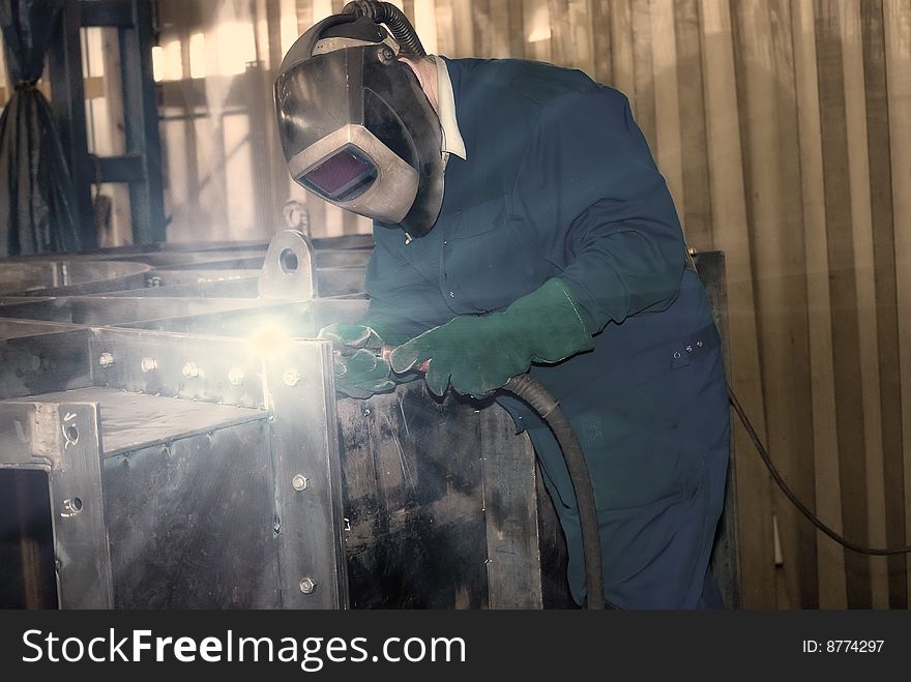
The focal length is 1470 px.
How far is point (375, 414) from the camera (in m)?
2.040
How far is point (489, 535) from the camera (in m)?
2.262
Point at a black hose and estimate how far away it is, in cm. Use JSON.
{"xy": [576, 475], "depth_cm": 209.7}
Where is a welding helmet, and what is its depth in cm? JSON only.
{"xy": [361, 120], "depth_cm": 203.0}
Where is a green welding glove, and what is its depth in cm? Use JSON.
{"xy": [498, 343], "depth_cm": 198.3}
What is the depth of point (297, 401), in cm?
182.1
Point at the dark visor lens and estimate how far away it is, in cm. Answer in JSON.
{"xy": [342, 176], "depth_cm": 209.8}
